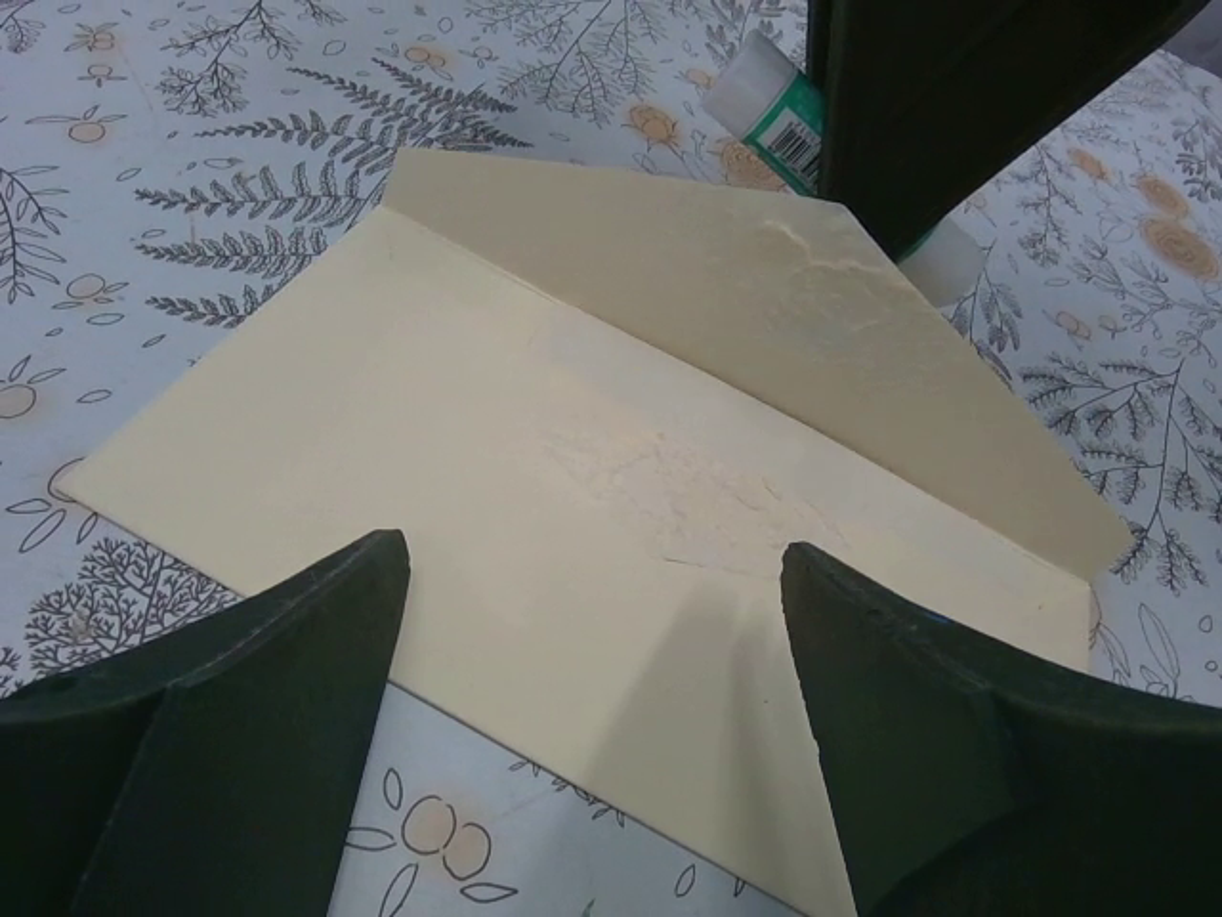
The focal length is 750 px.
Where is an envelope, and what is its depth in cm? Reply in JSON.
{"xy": [608, 386], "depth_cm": 19.1}
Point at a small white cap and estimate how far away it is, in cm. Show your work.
Location: (760, 71)
Edge pixels: (726, 67), (772, 104)
Span in the image = sqrt((772 - 726)**2 + (104 - 67)**2) = 59 px
Physical span ~ 1.3 cm
Depth = focal length * physical span / span in the image = 750 * 1.3 / 59 = 16.5 cm
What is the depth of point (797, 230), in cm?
17.0
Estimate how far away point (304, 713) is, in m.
0.102
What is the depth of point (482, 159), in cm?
19.1
